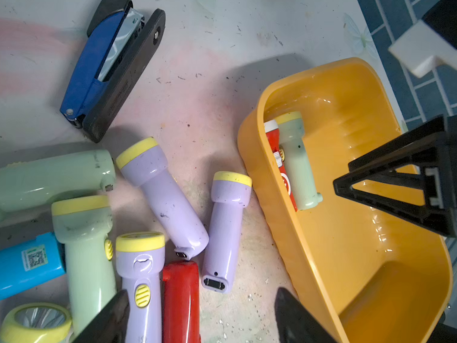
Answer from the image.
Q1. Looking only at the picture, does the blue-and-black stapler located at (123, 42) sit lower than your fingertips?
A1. no

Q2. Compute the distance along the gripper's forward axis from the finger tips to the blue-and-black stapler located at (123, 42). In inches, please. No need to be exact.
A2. 7 in

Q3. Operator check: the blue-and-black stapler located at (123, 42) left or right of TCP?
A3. left

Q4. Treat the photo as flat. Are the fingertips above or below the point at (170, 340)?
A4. above

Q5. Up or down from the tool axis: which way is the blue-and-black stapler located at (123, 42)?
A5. up

